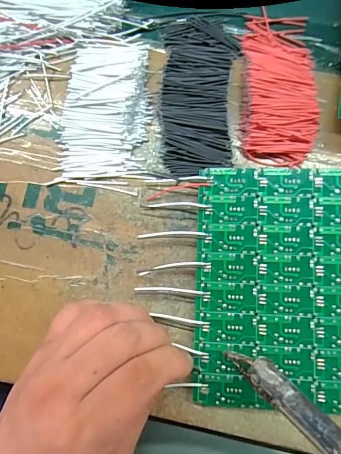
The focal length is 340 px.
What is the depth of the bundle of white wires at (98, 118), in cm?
24.6
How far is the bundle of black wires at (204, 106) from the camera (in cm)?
24.6
